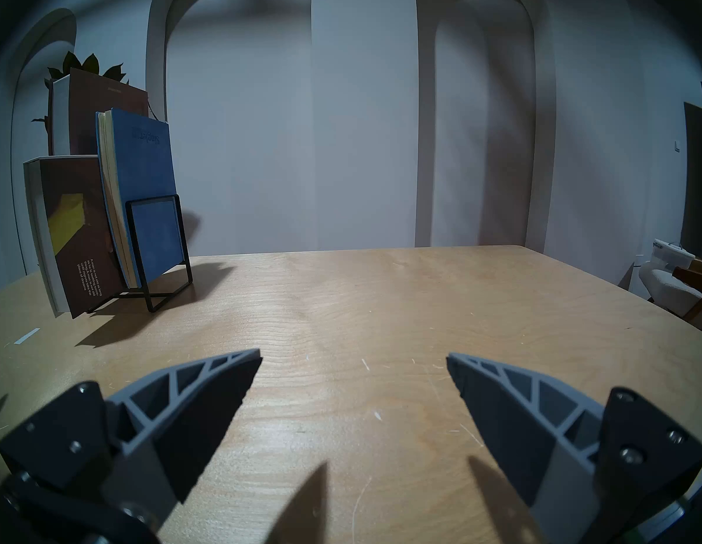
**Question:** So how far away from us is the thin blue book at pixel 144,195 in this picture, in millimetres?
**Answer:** About 355 millimetres from the camera.

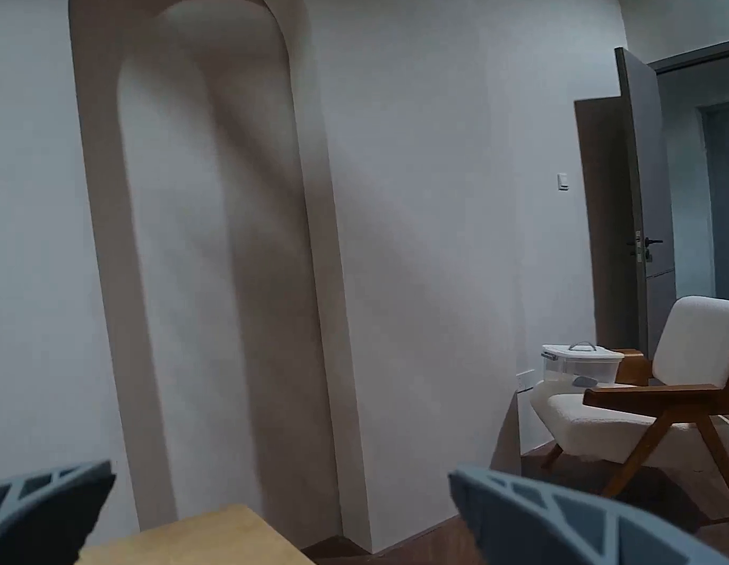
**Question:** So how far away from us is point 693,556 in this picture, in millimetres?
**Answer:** About 68 millimetres from the camera.

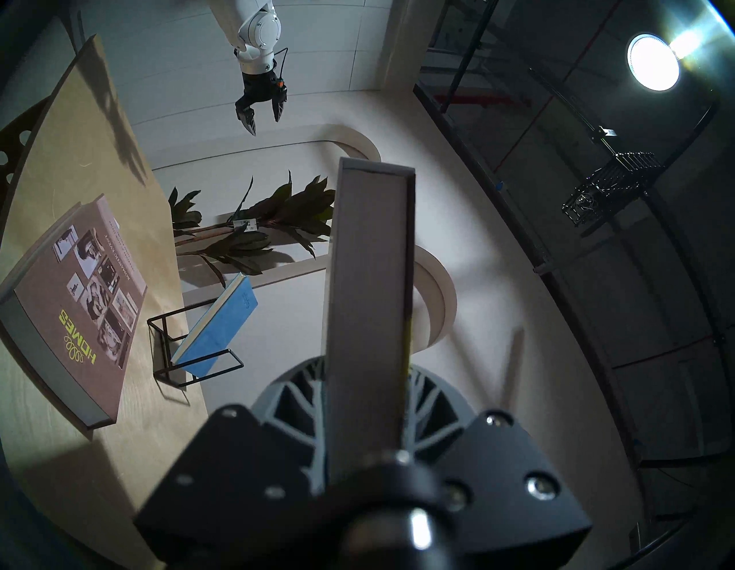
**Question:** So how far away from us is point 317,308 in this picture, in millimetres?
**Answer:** About 1870 millimetres from the camera.

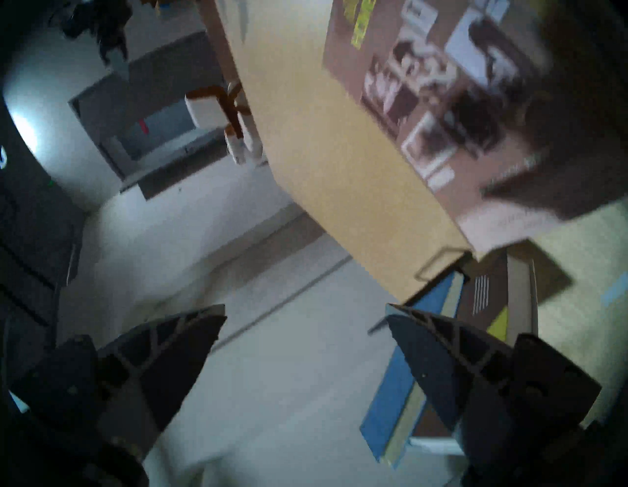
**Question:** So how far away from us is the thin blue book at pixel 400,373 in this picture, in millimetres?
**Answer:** About 256 millimetres from the camera.

